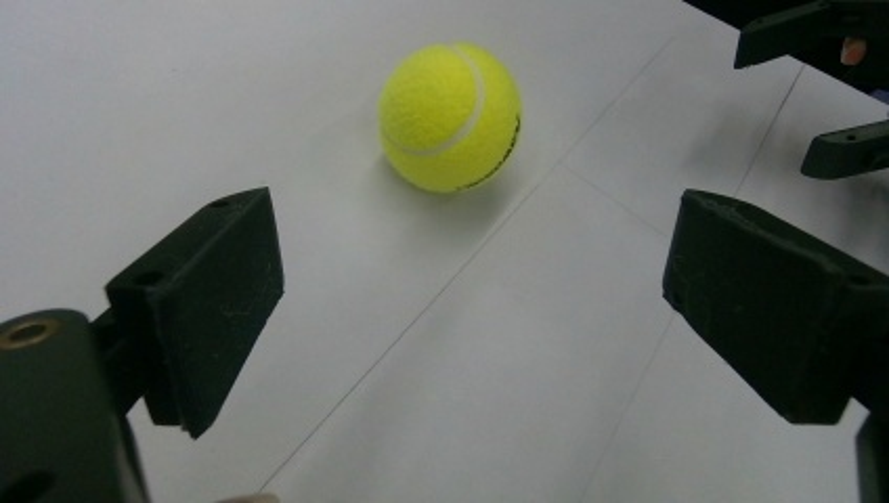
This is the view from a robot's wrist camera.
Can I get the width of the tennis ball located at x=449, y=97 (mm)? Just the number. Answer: 60
